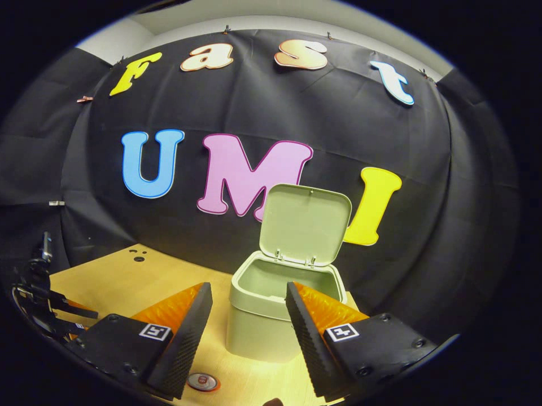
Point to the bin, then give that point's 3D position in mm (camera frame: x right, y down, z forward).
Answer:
(278, 316), at (17, 197, 230)

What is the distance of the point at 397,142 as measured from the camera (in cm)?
48.0

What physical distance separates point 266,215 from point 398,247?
0.571 metres

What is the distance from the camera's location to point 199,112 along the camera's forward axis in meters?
0.526

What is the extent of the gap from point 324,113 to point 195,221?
62.7cm

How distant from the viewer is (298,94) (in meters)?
0.491

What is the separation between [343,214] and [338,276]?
0.152 meters

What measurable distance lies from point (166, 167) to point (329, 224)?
0.579 metres

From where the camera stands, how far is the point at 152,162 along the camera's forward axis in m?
0.569

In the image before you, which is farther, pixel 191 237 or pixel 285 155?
pixel 191 237

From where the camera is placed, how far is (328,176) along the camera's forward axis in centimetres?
53.9

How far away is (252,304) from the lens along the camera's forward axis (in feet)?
0.780

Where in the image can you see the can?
(202, 382)

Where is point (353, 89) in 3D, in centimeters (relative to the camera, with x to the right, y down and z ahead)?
(30.1, -44.3, 45.9)

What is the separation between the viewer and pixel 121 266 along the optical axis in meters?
0.511

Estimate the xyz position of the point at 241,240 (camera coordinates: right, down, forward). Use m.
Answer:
(-0.102, 0.152, 0.628)

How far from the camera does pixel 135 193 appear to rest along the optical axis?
23.81 inches

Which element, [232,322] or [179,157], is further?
[179,157]

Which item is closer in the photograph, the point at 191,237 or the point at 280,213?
the point at 280,213
